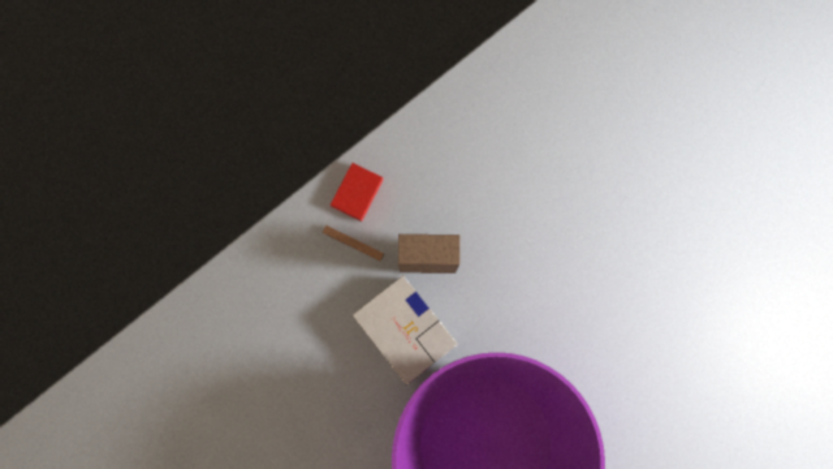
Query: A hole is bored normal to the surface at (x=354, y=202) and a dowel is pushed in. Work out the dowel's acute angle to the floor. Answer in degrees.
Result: About 90°
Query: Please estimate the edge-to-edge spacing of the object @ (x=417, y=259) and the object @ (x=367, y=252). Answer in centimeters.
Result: About 1.8 centimeters
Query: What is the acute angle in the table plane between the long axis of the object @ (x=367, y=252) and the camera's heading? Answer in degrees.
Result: About 63°
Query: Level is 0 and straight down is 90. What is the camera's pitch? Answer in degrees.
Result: About 81°
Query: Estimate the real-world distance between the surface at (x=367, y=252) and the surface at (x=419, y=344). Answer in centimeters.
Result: About 12.1 centimeters
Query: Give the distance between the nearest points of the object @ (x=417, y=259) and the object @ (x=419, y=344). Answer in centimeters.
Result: About 0.6 centimeters
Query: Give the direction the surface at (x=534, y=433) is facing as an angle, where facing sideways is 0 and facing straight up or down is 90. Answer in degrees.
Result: About 90°
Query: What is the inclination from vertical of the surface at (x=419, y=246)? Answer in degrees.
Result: About 90°
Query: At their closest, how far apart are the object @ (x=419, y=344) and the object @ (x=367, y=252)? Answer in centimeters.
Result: About 3.1 centimeters
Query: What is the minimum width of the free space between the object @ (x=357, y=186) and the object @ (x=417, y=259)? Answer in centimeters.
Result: About 5.2 centimeters
